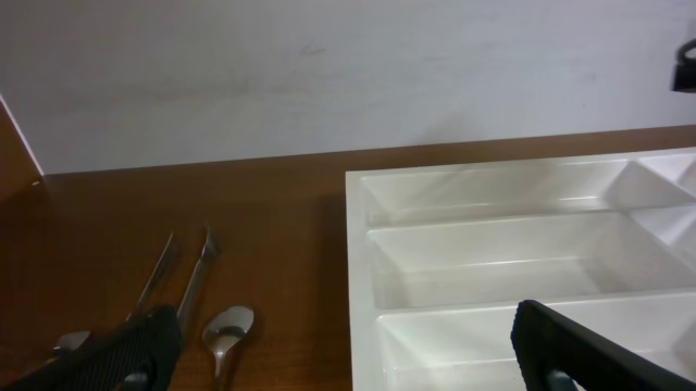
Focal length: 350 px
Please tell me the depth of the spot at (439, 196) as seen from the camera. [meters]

0.44 m

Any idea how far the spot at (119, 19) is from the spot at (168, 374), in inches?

24 in

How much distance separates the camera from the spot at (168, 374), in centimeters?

9 cm

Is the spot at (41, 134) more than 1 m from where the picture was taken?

Nope

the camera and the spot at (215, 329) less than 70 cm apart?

Yep

